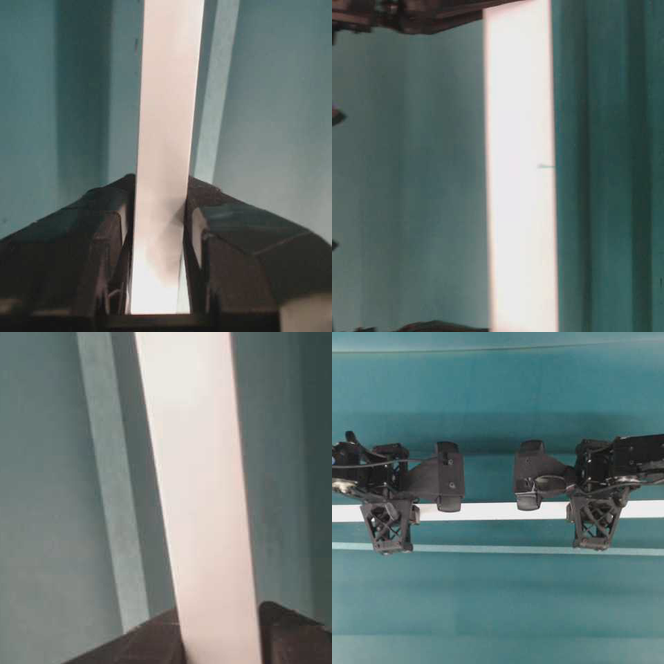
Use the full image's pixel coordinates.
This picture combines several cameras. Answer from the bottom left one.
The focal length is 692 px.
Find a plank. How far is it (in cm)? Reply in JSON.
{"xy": [193, 458], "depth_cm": 11.6}
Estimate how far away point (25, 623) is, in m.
0.291
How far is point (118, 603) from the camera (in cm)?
28.8
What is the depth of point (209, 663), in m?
0.130
